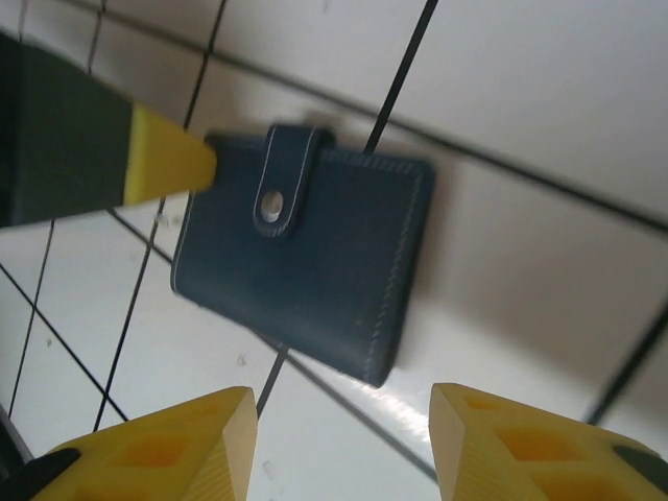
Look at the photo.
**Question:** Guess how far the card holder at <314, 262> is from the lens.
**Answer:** 14.7 cm

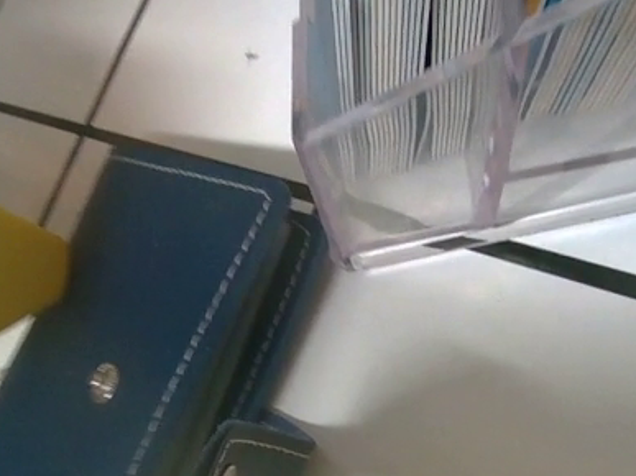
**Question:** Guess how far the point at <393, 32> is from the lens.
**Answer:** 9.3 cm

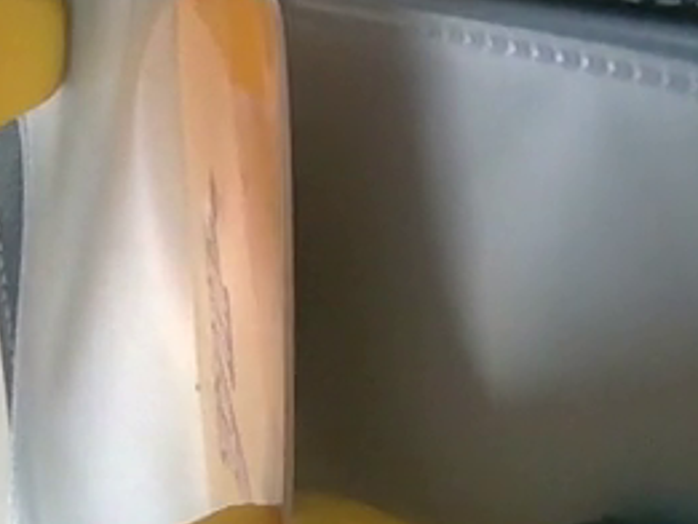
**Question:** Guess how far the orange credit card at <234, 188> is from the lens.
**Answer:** 10.5 cm

